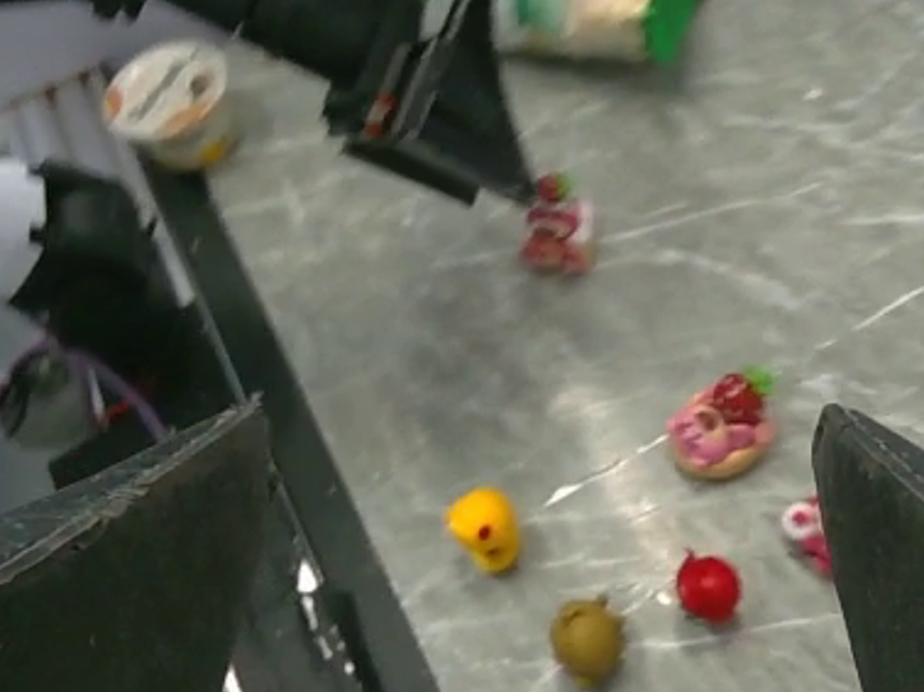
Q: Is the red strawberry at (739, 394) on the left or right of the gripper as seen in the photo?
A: right
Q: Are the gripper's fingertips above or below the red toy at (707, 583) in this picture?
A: Above
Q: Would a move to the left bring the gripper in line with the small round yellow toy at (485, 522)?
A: Yes
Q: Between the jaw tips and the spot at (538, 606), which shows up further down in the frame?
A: The spot at (538, 606)
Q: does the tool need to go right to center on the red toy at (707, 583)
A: Yes
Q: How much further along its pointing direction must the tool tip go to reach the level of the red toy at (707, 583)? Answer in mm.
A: 132
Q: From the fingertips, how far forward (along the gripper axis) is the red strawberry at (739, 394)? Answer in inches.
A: 9.3
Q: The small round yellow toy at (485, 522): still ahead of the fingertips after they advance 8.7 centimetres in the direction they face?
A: Yes
